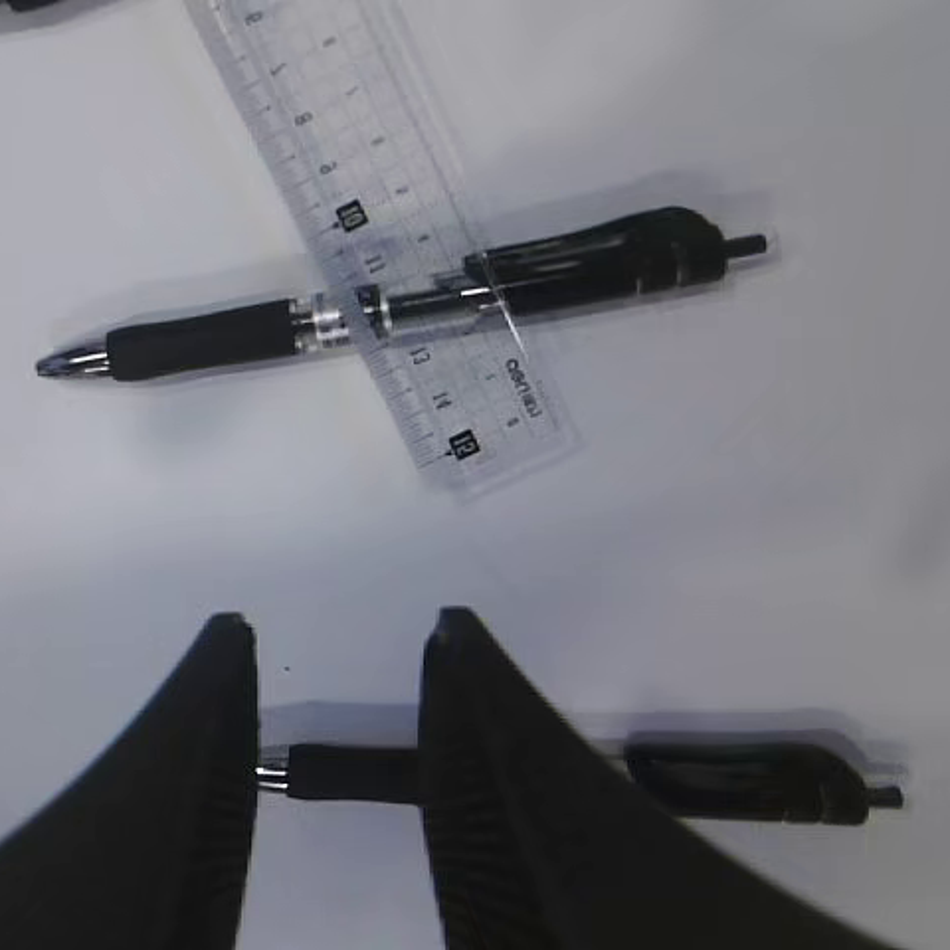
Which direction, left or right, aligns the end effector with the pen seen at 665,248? The answer is right.
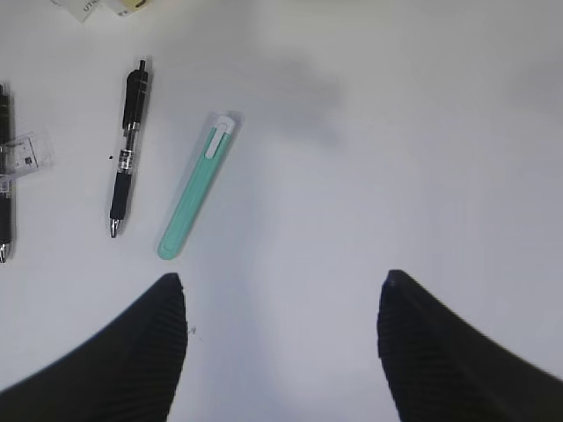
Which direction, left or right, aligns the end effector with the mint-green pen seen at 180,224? The answer is left.
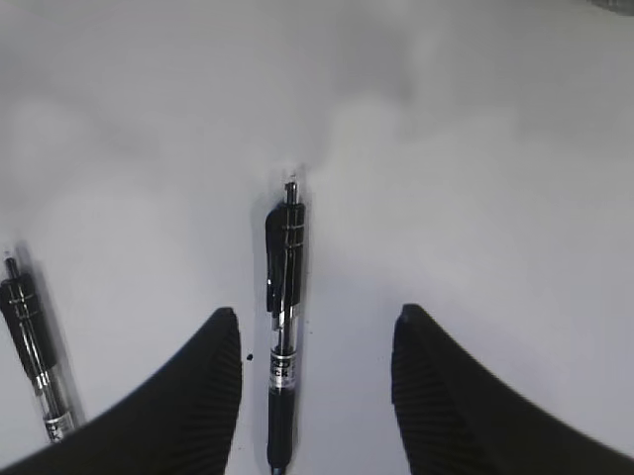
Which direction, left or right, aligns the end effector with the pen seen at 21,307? The answer is left.
